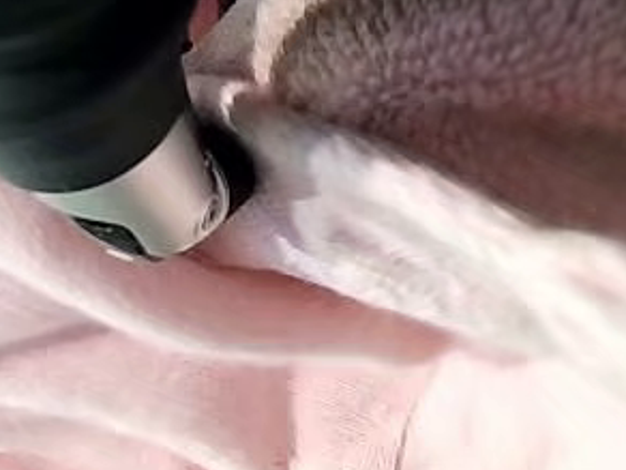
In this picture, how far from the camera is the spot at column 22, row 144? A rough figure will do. 9cm or so.
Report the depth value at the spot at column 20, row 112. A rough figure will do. 9cm.
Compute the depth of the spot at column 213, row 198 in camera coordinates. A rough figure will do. Approximately 9cm.
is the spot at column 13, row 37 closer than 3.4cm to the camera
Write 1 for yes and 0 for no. 0
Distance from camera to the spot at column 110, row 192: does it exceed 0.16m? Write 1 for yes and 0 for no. 0
